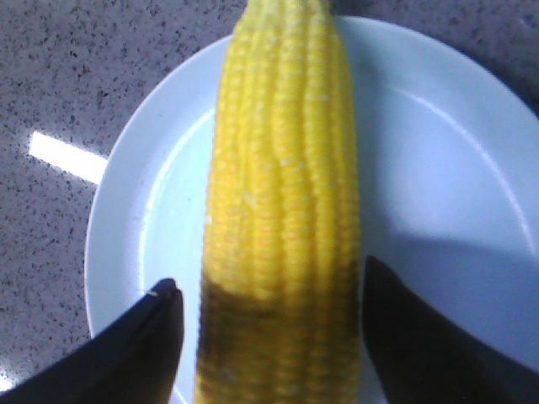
what correction lines the end effector up with the plate at (448, 151)? horizontal and vertical 0.054 metres to the right and 0.037 metres up in the gripper's own frame.
Hey, is the corn at (280, 342) within 0.03 metres of your fingertips right now? (yes/no) Yes.
Quick check: fingertips to the plate at (448, 151), along the approach axis, how far? Estimated 0.029 metres.
